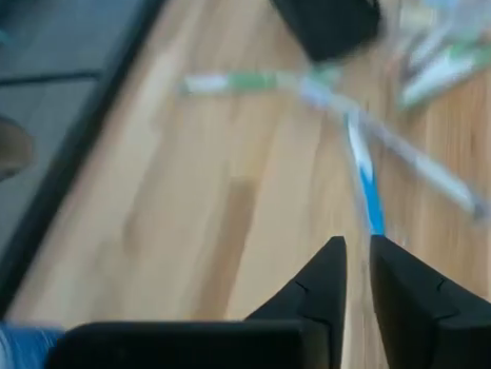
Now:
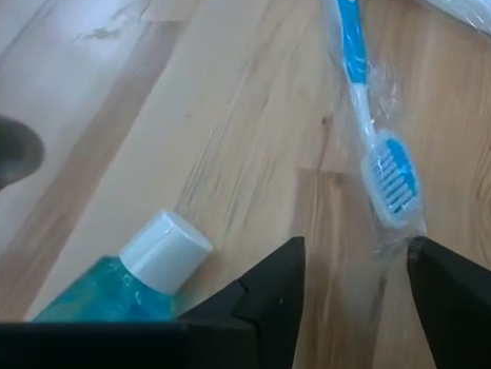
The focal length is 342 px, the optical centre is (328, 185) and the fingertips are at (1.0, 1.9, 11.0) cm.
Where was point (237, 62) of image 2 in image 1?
[299, 219]
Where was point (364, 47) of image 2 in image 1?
[382, 217]
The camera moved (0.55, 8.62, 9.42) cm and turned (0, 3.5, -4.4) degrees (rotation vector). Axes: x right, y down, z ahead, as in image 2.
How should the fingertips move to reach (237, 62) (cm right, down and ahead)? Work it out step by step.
Same point in image 1: (299, 219)
Lens distortion: small
Without the rotation = (299, 219) rotated by (0, -3.5, 4.4) degrees = (275, 216)
Disparity in y = 216 − 62 = 154 px
Pixels from centre = 216 − 185 = 31 px
Depth = (focal length × move down − pixels from centre × move ahead) / disparity = (342 × 8.62 − 31 × 9.42) / 154 = (2948.04 − 292.02) / 154 = 2656.02 / 154 = 17.2 cm
Right of the camera = (x − centre x) × depth / focal length = (237 − 328) × 17.2 / 342 = -4.6 cm
Down from the camera = (y − centre y) × depth / focal length = (62 − 185) × 17.2 / 342 = -6.2 cm
From the fingertips = (right, down, depth) − fingertips = (-4.6, -6.2, 17.2) − (1.0, 1.9, 11.0) = (-5.6, -8.1, 6.2) cm
Would closing now pinch that exact spot? no
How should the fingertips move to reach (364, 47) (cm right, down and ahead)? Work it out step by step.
Same point in image 1: (382, 217)
Lens distortion: small
Without the rotation = (382, 217) rotated by (0, -3.5, 4.4) degrees = (358, 220)
Disparity in y = 220 − 47 = 173 px
Pixels from centre = 220 − 185 = 35 px
Depth = (focal length × move down − pixels from centre × move ahead) / disparity = (342 × 8.62 − 35 × 9.42) / 173 = (2948.04 − 329.7) / 173 = 2618.34 / 173 = 15.1 cm
Right of the camera = (x − centre x) × depth / focal length = (364 − 328) × 15.1 / 342 = 1.6 cm
Down from the camera = (y − centre y) × depth / focal length = (47 − 185) × 15.1 / 342 = -6.1 cm
From the fingertips = (right, down, depth) − fingertips = (1.6, -6.1, 15.1) − (1.0, 1.9, 11.0) = (0.6, -8.0, 4.1) cm
Would closing now pinch that exact spot? no
